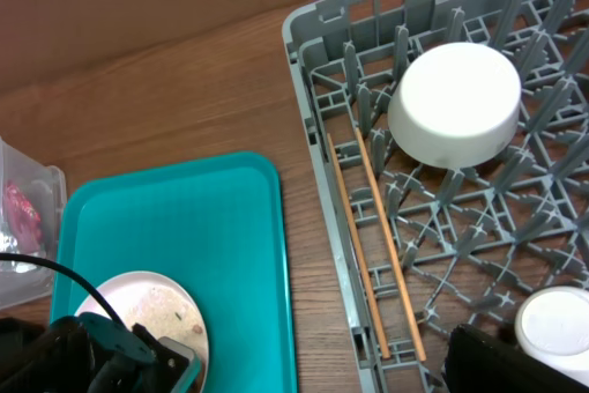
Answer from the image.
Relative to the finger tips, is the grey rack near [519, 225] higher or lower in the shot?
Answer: Higher
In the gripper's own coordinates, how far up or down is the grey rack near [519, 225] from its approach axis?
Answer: Down: 9.3 centimeters
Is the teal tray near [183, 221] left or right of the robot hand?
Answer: Left
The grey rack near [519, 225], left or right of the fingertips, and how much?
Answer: Right: 23.8 centimeters
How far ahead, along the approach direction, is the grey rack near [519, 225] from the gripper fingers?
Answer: Roughly 24.5 centimeters
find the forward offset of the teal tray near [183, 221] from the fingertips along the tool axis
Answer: Roughly 34.8 centimeters
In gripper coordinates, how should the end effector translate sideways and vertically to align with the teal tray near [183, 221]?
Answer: Left: 10.9 centimeters and down: 14.1 centimeters
